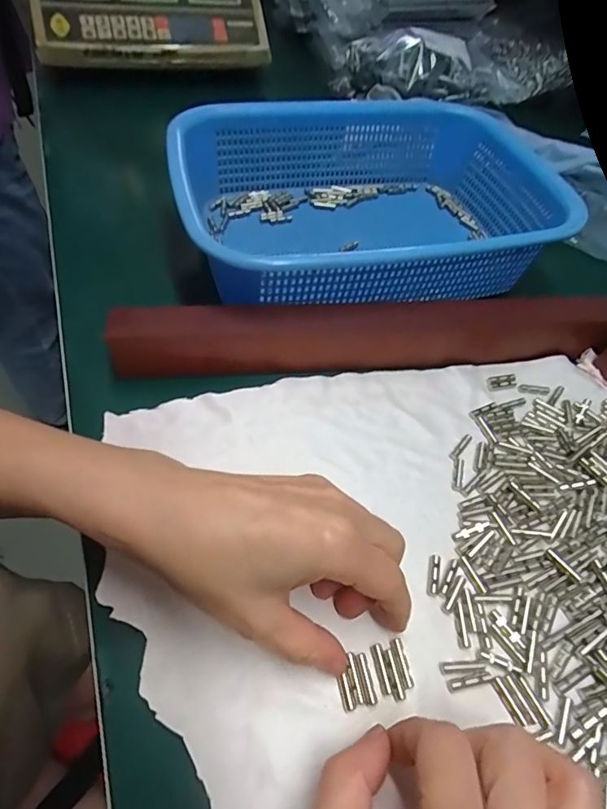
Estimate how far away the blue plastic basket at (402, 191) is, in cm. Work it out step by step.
Edge pixels: (176, 201), (584, 201)
Physical span ≈ 33.1 cm
Apparent span = 584 − 176 = 408 px
Focal length ≈ 450 px
Depth = focal length × physical span / apparent span = 450 × 33.1 / 408 = 36.5 cm
